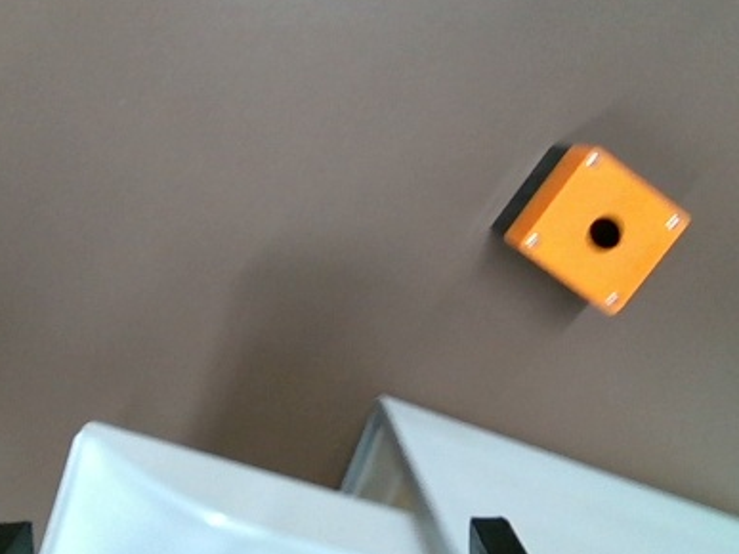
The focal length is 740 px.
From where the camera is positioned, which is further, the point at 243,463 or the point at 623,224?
the point at 243,463

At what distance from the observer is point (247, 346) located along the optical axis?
51.0cm

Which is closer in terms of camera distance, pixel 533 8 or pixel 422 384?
pixel 533 8

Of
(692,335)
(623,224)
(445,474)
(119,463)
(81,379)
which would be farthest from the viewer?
(692,335)

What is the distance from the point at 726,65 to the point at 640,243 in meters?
0.148

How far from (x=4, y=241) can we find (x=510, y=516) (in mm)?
357

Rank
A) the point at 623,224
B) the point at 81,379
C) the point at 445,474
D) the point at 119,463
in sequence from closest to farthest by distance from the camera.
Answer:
1. the point at 119,463
2. the point at 445,474
3. the point at 623,224
4. the point at 81,379

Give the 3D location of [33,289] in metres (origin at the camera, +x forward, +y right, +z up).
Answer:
(0.481, -0.228, -0.008)

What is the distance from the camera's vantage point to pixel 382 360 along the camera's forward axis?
0.525 meters

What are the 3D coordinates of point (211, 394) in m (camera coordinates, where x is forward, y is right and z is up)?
(0.515, -0.112, -0.083)

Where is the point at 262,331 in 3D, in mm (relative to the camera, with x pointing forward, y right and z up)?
(509, -75, -38)

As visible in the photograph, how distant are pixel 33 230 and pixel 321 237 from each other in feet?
0.632

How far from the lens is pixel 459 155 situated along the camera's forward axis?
0.499m

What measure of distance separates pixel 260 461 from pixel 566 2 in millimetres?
374

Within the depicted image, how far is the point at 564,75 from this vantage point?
49.6 centimetres

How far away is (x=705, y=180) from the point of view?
1.724 feet

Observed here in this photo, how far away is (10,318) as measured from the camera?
48.4cm

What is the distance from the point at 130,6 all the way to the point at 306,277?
209 mm

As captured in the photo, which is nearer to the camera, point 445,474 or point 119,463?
point 119,463

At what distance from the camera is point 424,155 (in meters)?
0.496

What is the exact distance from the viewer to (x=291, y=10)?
0.464 meters

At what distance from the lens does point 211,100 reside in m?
0.469

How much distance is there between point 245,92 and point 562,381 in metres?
0.301
